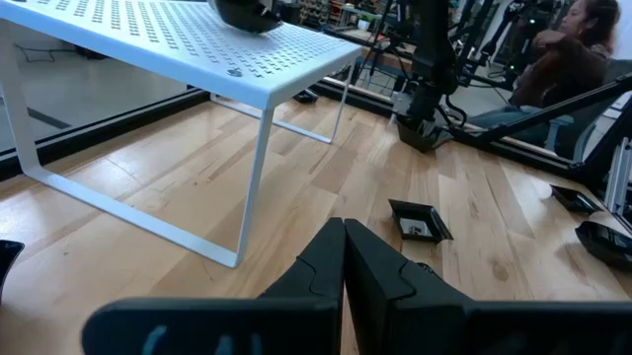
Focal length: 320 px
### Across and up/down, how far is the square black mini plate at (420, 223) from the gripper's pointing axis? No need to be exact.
Right: 11 centimeters, down: 12 centimeters

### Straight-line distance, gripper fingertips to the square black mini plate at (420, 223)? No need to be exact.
Approx. 28 centimeters

